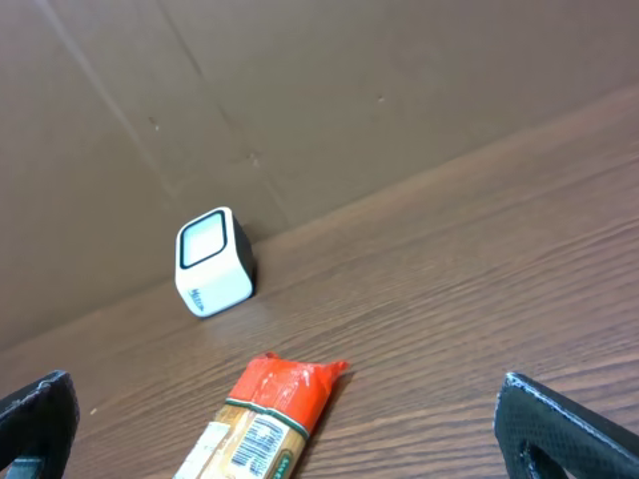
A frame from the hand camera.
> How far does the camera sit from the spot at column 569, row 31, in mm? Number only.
527
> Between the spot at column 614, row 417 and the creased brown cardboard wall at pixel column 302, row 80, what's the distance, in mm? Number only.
479
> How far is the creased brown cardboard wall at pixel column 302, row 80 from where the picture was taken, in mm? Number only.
566
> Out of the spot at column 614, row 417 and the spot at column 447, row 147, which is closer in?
spot at column 614, row 417
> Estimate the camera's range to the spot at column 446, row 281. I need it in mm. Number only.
403
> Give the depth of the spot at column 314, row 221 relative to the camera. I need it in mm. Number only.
652
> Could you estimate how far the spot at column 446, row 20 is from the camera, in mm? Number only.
526
